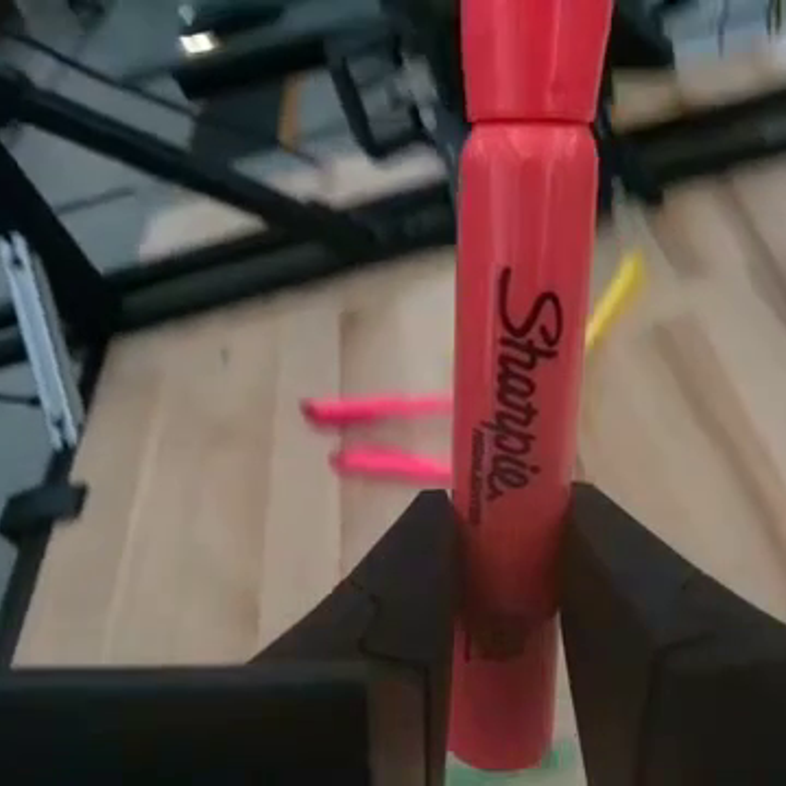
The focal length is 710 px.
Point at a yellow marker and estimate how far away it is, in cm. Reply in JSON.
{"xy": [623, 287], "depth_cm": 45.9}
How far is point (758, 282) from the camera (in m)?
0.442
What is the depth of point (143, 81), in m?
0.810
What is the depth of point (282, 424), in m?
0.465
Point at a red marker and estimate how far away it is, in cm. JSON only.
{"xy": [531, 40], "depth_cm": 7.8}
